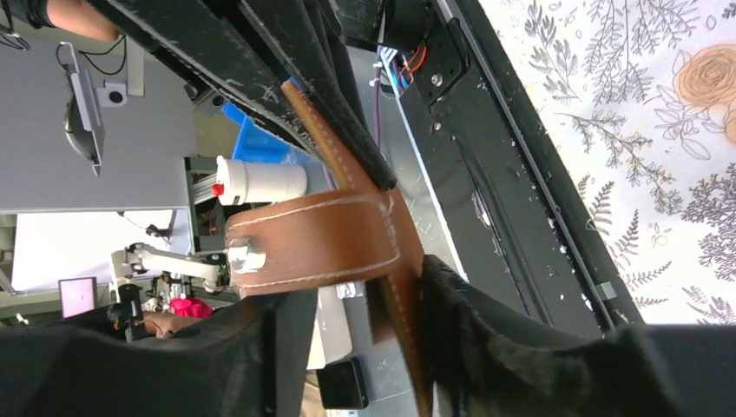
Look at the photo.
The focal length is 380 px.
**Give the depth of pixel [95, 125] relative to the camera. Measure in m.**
Around 0.58 metres

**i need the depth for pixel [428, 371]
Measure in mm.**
Around 119 millimetres

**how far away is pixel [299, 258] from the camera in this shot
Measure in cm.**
Around 10 centimetres

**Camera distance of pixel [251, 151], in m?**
Around 0.78 metres

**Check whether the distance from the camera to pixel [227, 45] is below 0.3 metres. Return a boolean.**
True

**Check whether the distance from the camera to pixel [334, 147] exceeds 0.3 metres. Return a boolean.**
False

